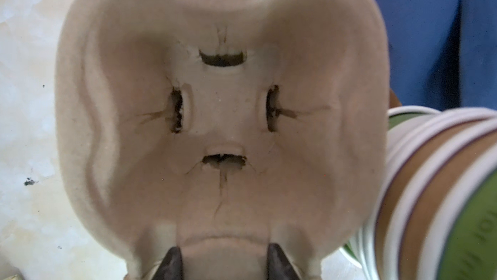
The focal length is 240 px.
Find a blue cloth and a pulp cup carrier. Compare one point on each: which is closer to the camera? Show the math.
Blue cloth: at (486, 9), depth ≈ 14.7 cm
Pulp cup carrier: at (221, 83), depth ≈ 11.8 cm
Comparison: 11.8 < 14.7
Answer: pulp cup carrier
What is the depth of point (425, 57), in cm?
16.0
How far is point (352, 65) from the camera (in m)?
0.080
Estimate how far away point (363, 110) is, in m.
0.079
